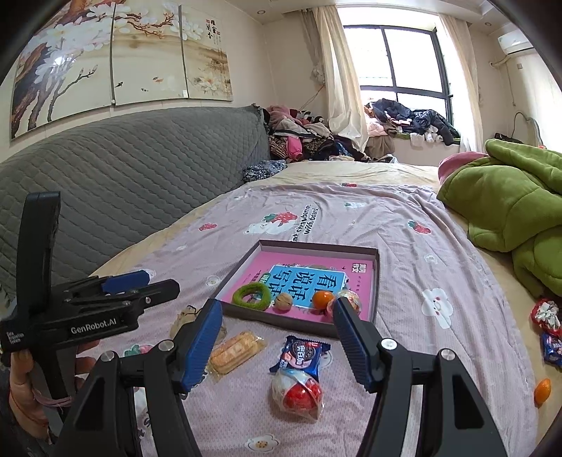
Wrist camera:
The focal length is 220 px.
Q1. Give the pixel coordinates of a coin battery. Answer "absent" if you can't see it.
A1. absent

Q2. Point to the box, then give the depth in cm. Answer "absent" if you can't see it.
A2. 281,322, 34.5 cm

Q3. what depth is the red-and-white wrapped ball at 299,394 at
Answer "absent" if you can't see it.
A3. approx. 19.1 cm

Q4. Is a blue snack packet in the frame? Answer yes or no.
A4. yes

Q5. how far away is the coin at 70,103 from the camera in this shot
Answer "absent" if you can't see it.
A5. absent

